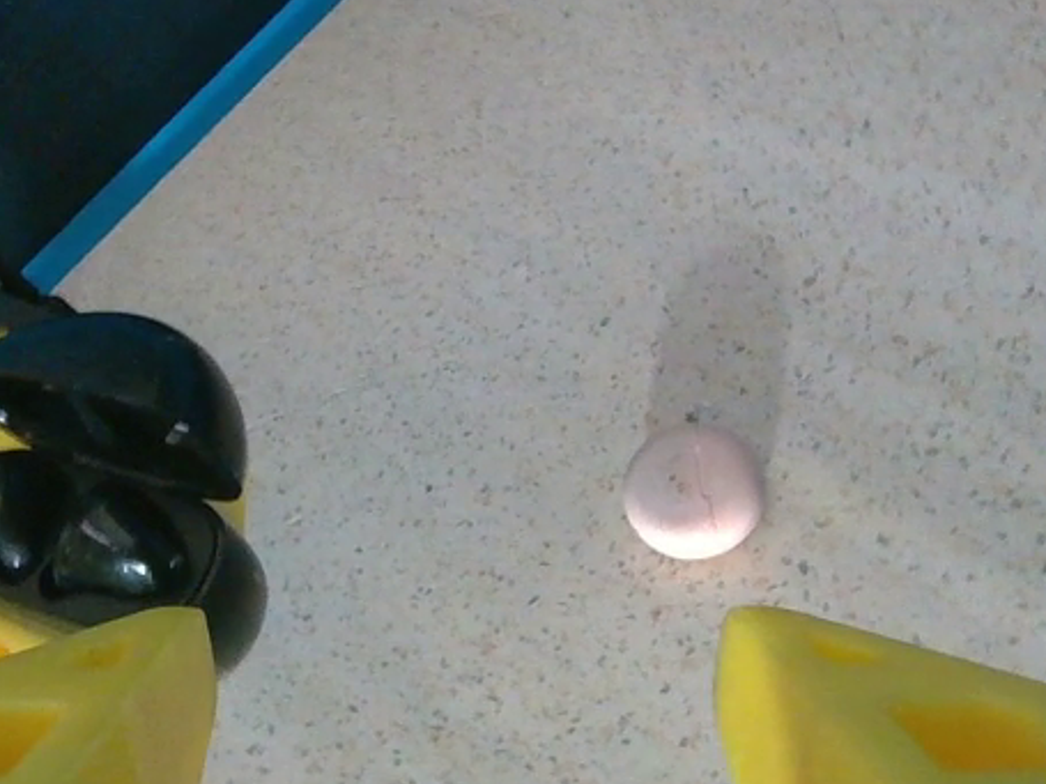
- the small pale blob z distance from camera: 31.0cm.
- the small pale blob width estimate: 4.7cm.
